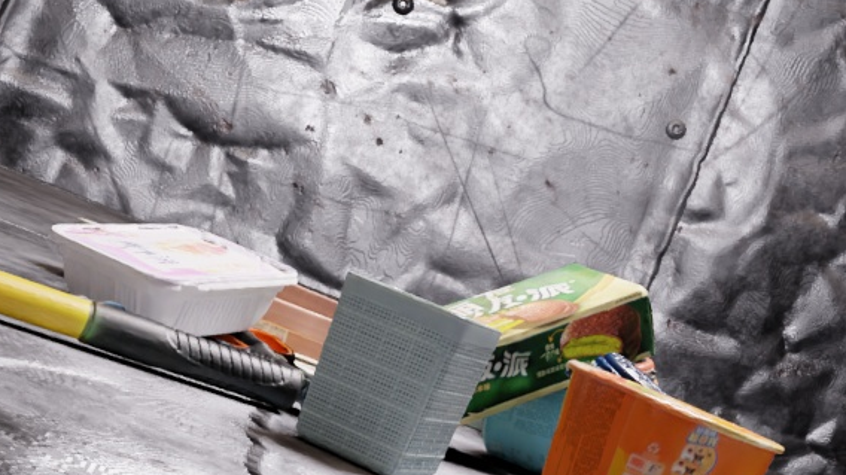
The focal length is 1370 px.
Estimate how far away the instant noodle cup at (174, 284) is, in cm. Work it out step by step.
Endpoints: (52, 231), (269, 308)
True size ≈ 18.6 cm
Apparent size = √((269 − 52)² + (308 − 231)²) = 230 px
Distance from the camera = focal length × true size / apparent size = 1370 × 18.6 / 230 = 110.8 cm
